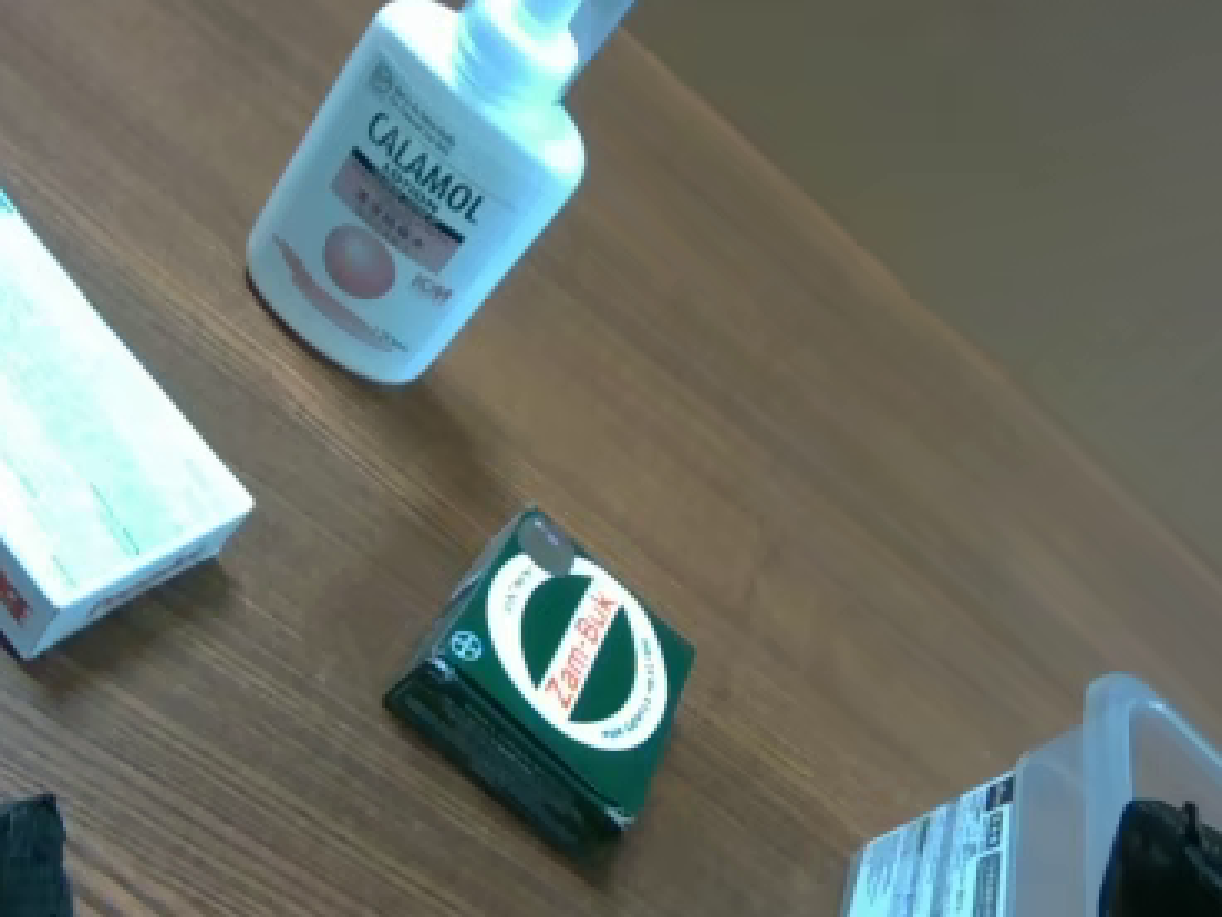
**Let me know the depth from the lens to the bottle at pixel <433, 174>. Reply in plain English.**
I'd estimate 10.2 inches.

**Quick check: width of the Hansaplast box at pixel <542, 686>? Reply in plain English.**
Approximately 2.5 inches.

